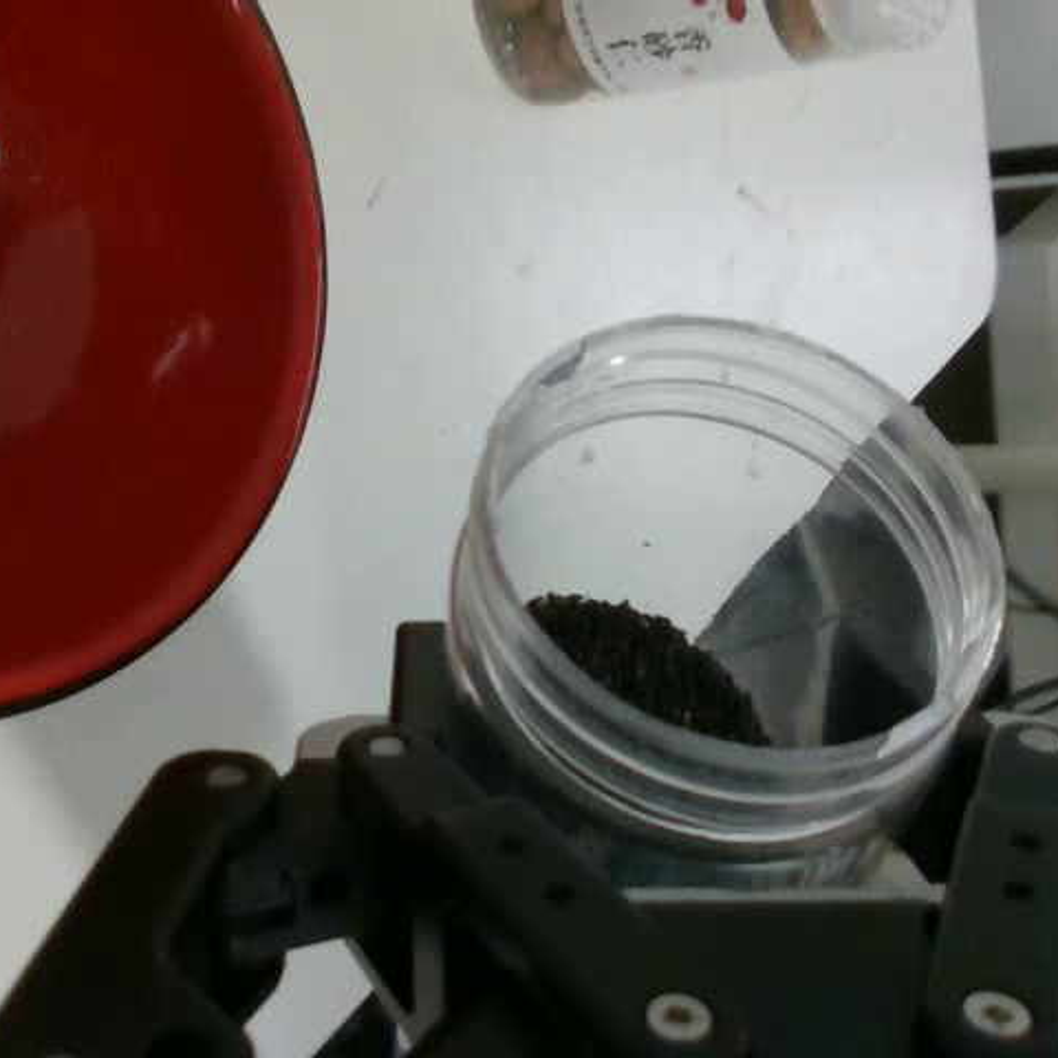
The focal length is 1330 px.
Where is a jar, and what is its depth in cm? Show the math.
Location: (558, 49)
Edge pixels: (488, 50), (900, 50)
Apparent size = 900 − 488 = 412 px
Physical size ≈ 11.5 cm
Distance from the camera = focal length × physical size / apparent size = 1330 × 11.5 / 412 = 37.1 cm
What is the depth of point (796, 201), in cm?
55.3
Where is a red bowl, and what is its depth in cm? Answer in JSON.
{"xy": [25, 225], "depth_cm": 27.7}
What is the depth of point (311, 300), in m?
0.269
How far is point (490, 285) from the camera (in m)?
0.406
